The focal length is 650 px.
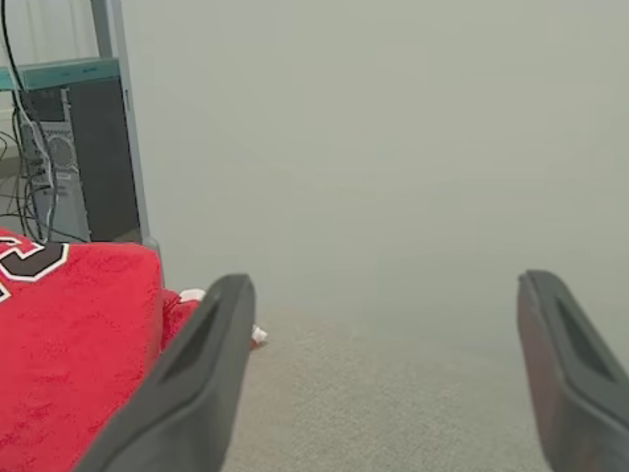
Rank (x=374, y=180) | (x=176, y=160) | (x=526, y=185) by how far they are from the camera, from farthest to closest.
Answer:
1. (x=176, y=160)
2. (x=374, y=180)
3. (x=526, y=185)

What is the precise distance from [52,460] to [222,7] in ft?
2.502

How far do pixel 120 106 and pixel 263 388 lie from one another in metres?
1.796

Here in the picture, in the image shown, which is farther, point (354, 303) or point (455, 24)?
point (354, 303)

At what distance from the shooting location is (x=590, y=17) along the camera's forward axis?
2.123 feet

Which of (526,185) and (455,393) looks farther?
(526,185)

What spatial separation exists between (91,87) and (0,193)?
1.109 metres

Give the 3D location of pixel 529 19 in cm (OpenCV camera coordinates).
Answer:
(23.2, -23.5, 68.7)

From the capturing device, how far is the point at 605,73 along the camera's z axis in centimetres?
65.1

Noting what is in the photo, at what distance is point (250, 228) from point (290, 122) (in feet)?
0.655

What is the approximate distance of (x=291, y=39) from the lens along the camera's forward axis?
90.3 centimetres

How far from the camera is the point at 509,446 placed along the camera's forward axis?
0.374 meters

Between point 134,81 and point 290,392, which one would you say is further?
point 134,81

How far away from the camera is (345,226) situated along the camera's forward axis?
3.057ft

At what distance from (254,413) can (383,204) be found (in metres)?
0.501

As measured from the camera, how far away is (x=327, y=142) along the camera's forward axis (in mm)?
911

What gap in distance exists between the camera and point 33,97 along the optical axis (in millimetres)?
1916

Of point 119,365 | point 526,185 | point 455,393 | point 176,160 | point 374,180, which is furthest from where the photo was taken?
point 176,160

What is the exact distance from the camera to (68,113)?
6.226 feet

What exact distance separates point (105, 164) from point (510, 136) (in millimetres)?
1578

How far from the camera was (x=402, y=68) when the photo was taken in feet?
2.638

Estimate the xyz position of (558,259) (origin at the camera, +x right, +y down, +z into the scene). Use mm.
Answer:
(284, 28, 738)

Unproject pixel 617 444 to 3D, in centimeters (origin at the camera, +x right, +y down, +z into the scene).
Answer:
(3.4, 2.3, 7.0)
